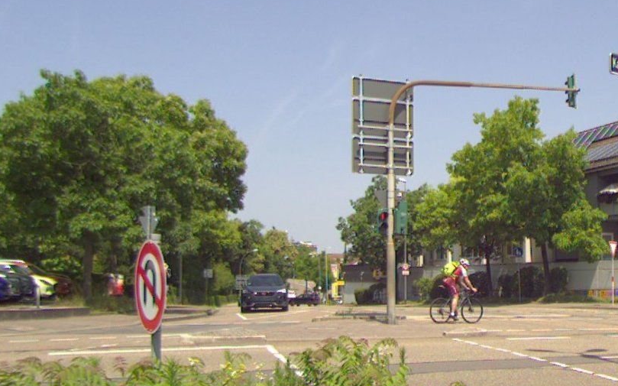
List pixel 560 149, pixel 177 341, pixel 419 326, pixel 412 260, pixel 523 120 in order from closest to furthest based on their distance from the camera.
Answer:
1. pixel 177 341
2. pixel 419 326
3. pixel 560 149
4. pixel 523 120
5. pixel 412 260

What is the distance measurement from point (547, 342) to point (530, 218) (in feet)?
90.7

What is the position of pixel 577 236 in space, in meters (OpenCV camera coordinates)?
(14.08, 2.10, 37.98)

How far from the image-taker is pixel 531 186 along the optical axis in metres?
40.2

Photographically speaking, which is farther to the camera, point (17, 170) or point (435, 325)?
point (17, 170)

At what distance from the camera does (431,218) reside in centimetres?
5372

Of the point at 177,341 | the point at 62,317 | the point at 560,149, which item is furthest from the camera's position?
the point at 560,149

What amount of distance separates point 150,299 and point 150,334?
31 cm

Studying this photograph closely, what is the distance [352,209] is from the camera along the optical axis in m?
66.9

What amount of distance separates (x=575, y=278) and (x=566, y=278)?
1.04 metres

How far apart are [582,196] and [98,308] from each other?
87.5ft

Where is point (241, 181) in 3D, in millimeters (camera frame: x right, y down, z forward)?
(-5388, -839, 65783)

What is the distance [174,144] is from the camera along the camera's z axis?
2682 centimetres

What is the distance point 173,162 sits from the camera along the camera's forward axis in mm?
27467

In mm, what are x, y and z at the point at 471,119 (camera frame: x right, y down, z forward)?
(10487, -4591, 47954)

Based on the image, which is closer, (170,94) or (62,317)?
(62,317)

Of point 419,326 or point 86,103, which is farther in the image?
point 86,103

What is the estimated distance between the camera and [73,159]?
90.4 ft

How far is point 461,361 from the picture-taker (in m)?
11.3

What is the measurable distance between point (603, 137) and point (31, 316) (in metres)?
37.7

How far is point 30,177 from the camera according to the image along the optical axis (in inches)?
1078

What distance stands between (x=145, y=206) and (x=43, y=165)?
4.42 metres

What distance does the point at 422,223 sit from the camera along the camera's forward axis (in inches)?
2137
